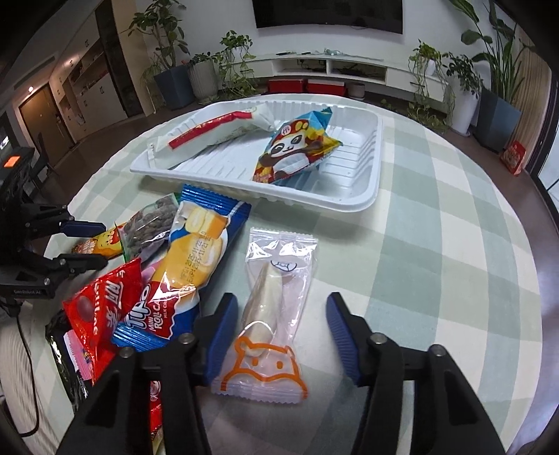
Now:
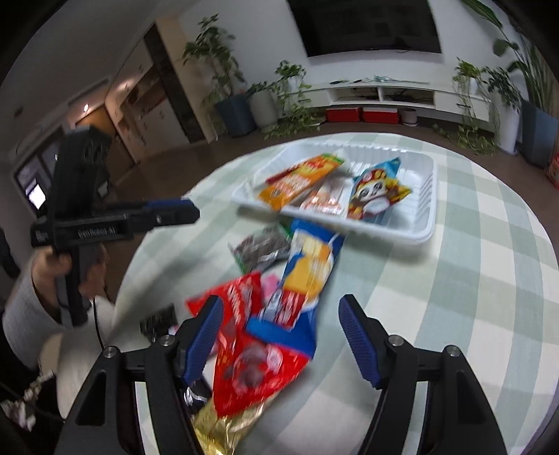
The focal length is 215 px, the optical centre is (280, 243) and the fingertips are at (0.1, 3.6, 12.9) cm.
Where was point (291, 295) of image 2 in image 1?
[161, 290]
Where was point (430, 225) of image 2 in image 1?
[371, 191]
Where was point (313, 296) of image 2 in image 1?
[190, 290]
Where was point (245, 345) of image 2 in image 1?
[106, 362]
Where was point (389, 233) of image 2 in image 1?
[311, 199]
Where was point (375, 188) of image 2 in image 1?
[293, 142]
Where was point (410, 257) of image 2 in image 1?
[344, 232]
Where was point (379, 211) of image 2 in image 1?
[296, 170]
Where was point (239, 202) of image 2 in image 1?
[140, 171]
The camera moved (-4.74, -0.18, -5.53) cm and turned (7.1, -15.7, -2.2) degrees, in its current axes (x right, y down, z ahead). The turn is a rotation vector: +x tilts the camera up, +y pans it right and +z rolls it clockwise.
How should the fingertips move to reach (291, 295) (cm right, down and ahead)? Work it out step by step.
Match in image 1: (161, 290)
Lens distortion: too large to triangulate
Estimated depth ~ 17.3 cm
Right of the camera = (x - centre x) * depth / focal length = (291 - 280) * 17.3 / 215 = 0.9 cm
Down from the camera = (y - centre y) * depth / focal length = (295 - 243) * 17.3 / 215 = 4.2 cm
From the fingertips = (right, down, depth) - fingertips = (0.9, 4.2, 17.3) - (0.1, 3.6, 12.9) = (0.8, 0.6, 4.4) cm
Between the fingers? no
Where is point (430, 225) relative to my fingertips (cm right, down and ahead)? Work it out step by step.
Match in image 1: (371, 191)
Lens distortion: too large to triangulate
Estimated depth ~ 17.5 cm
Right of the camera ~ 15.0 cm
Down from the camera ~ -1.8 cm
From the fingertips = (right, down, depth) - fingertips = (15.0, -1.8, 17.5) - (0.1, 3.6, 12.9) = (14.9, -5.4, 4.6) cm
Between the fingers? no
